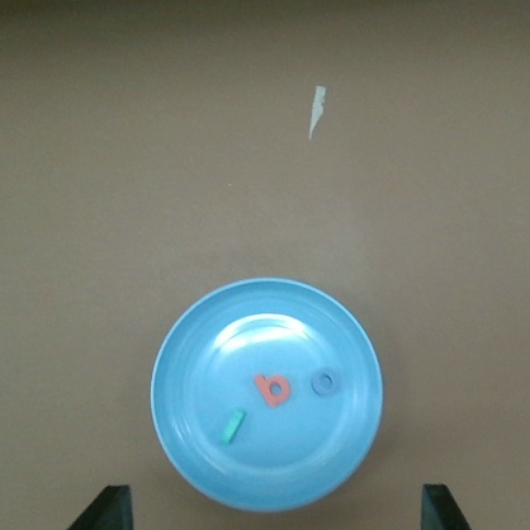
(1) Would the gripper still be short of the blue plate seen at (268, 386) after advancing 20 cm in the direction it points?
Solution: yep
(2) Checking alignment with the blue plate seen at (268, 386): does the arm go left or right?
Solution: left
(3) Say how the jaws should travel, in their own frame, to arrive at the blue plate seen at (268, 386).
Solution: 2.7 cm left; 3.0 cm down; 27.2 cm forward
